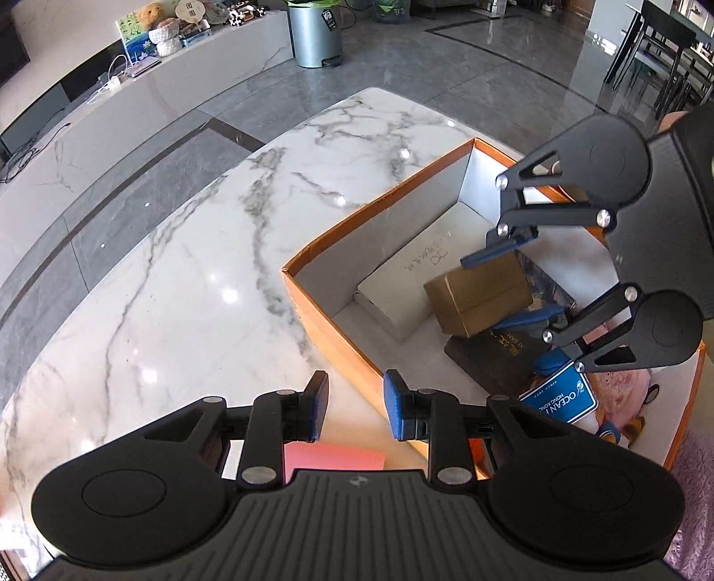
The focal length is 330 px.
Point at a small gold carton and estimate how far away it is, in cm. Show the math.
Pixel: (480, 294)
Endpoints: (467, 267), (494, 325)
Size in the image = √((494 − 467)² + (325 − 267)²) = 64 px
Physical size ≈ 4.2 cm
Depth = focal length × physical size ÷ size in the image = 330 × 4.2 ÷ 64 = 21.7 cm
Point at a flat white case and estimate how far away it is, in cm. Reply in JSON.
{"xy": [414, 277], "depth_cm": 29.1}
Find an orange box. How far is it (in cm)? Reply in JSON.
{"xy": [312, 308], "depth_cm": 19.2}
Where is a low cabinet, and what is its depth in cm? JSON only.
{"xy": [133, 120], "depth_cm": 104.0}
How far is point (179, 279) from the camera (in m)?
0.338
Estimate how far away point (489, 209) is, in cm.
31.0
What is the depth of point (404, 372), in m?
0.284
